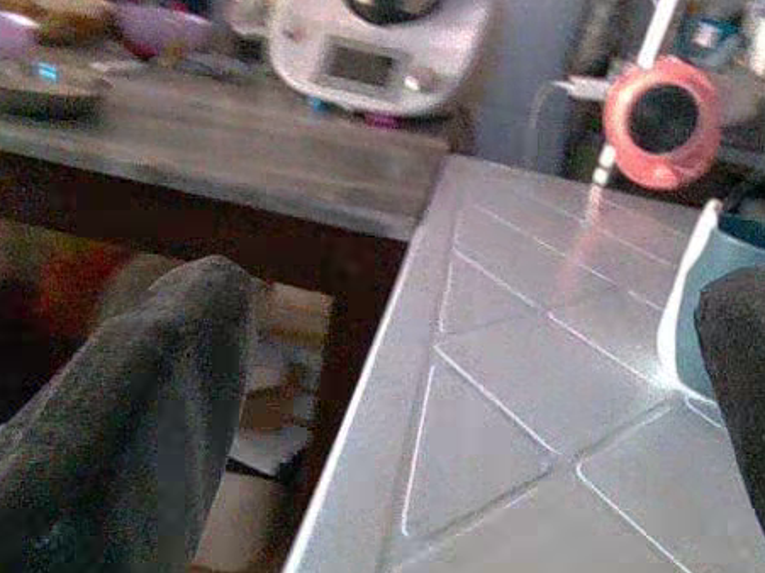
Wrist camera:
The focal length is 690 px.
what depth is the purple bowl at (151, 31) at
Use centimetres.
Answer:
Maybe 99.7 cm.
